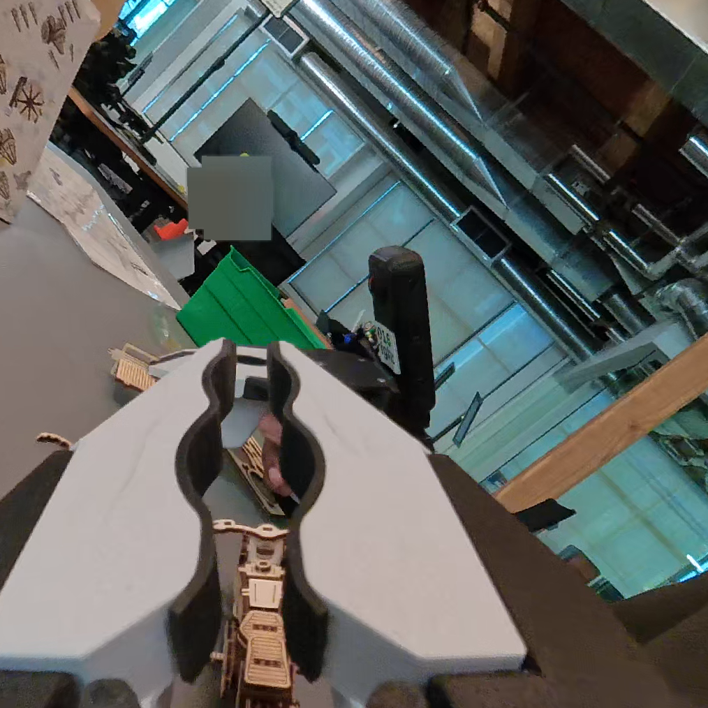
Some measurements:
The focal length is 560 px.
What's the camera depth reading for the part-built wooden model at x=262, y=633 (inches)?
7.7 inches

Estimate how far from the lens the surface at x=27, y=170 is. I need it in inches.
15.0 inches

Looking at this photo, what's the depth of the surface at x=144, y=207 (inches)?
128.6 inches

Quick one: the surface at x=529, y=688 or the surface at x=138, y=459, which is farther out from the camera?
The surface at x=138, y=459

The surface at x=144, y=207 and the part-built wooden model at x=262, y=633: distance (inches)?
136.0 inches

